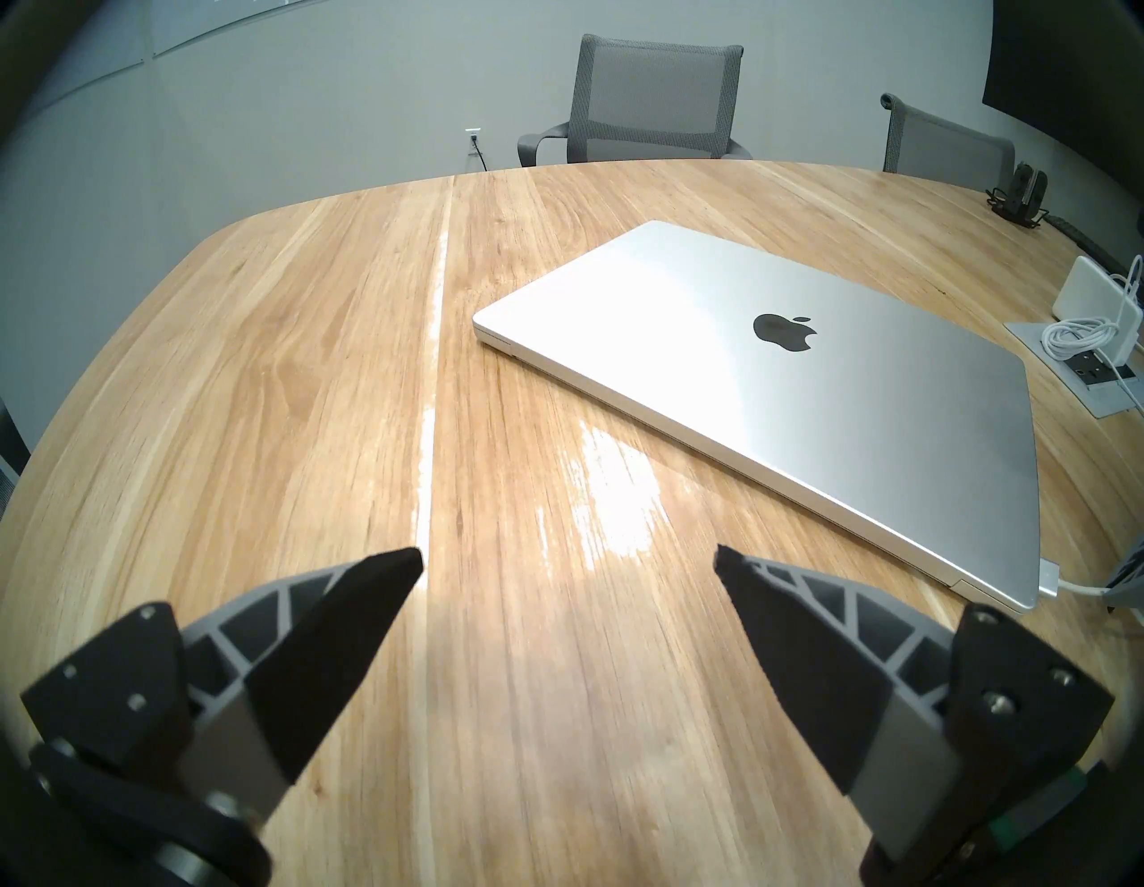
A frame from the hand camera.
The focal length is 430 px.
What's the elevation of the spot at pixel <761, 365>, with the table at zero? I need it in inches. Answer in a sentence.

Its height is 0.7 inches.

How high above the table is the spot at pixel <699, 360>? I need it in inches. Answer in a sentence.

It's 0.7 inches up.

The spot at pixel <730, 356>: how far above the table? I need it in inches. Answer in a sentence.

Its height is 0.7 inches.

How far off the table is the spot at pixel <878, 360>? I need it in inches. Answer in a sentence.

Its height is 0.7 inches.

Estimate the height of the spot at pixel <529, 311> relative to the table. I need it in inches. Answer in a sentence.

It's 0.8 inches up.

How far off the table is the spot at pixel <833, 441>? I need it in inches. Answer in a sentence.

Its height is 0.7 inches.

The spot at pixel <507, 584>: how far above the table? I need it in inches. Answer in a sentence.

It's 0.0 inches up.

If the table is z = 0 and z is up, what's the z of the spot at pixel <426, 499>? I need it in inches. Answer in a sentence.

Its height is 0.0 inches.

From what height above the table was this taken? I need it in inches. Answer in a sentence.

It's 6.1 inches up.

